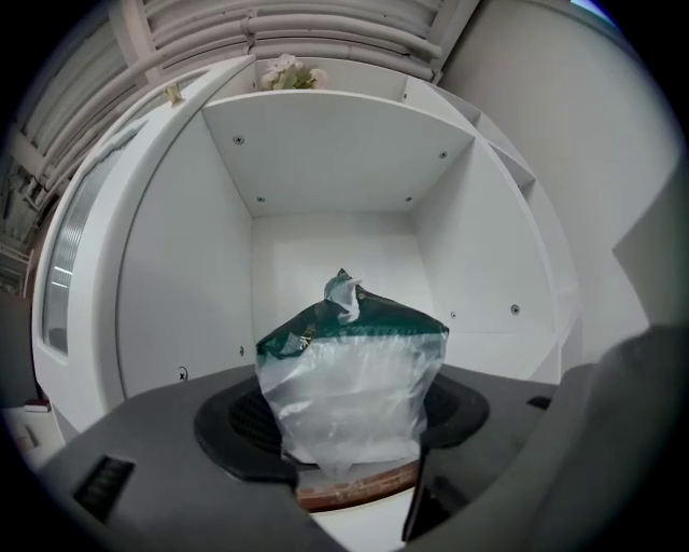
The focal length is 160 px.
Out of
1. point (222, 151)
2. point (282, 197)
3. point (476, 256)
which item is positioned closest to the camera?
point (222, 151)

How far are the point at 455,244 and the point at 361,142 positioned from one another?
24.7cm

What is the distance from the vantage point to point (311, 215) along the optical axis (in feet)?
1.161

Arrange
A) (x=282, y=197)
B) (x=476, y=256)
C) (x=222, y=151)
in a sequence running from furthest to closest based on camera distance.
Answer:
(x=282, y=197), (x=476, y=256), (x=222, y=151)

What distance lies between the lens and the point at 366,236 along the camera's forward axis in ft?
1.198

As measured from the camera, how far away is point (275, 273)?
1.025ft

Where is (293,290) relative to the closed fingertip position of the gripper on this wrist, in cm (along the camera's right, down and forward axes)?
(-11.1, -2.3, 20.1)

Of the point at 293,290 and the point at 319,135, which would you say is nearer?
the point at 319,135

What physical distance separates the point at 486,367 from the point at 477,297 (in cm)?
13.2

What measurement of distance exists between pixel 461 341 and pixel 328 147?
422 millimetres

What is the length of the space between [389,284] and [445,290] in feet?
0.405

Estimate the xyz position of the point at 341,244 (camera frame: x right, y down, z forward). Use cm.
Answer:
(-0.8, -6.7, 35.0)

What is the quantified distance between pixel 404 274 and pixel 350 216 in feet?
0.606

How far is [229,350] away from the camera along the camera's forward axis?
18.5cm

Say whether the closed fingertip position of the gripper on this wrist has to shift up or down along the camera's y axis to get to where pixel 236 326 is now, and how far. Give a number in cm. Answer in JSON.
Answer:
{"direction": "down", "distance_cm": 2.6}

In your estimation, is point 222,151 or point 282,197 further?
point 282,197

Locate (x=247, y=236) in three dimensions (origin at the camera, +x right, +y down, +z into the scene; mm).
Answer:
(-197, -77, 292)

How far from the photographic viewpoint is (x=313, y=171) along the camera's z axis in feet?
0.810

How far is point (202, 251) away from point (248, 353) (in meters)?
0.184

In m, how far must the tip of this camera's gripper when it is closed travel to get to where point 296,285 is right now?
0.232

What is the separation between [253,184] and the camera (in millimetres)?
245

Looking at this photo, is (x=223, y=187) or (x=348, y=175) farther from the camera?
(x=348, y=175)

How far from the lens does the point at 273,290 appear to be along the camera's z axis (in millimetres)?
305

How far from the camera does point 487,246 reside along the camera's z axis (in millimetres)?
214

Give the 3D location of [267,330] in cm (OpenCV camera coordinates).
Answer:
(-14.9, 10.6, 28.6)

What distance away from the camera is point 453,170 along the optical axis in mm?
246

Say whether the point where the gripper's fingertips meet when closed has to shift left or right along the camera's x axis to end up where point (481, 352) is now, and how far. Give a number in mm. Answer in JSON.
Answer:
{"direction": "right", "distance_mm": 240}
